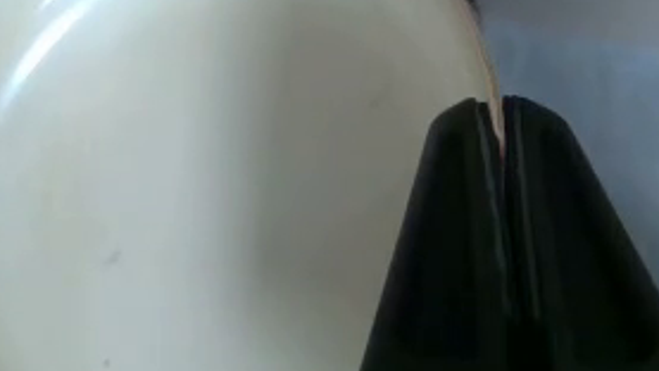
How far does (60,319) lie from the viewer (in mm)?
224

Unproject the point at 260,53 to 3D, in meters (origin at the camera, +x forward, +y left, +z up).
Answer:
(0.218, 0.019, 0.037)

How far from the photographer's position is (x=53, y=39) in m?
0.232

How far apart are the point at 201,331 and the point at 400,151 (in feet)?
0.239

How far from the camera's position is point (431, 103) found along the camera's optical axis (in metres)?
0.189

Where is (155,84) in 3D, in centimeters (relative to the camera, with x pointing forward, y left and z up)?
(22.9, 4.9, 2.9)

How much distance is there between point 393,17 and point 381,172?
40mm

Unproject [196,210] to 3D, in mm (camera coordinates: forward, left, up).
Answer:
(223, 36, -7)

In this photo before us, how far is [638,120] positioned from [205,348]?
726 mm

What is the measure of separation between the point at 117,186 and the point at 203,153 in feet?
0.087

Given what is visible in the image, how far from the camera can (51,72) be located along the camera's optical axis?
0.763 feet

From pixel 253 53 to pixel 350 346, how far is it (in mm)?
84

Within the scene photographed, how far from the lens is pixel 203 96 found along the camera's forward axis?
0.225 metres

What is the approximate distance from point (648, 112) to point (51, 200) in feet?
2.408

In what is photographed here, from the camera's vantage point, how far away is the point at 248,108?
0.720 ft

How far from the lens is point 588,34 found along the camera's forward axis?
724 mm

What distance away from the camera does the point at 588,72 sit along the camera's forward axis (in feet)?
2.785

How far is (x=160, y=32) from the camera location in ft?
0.748
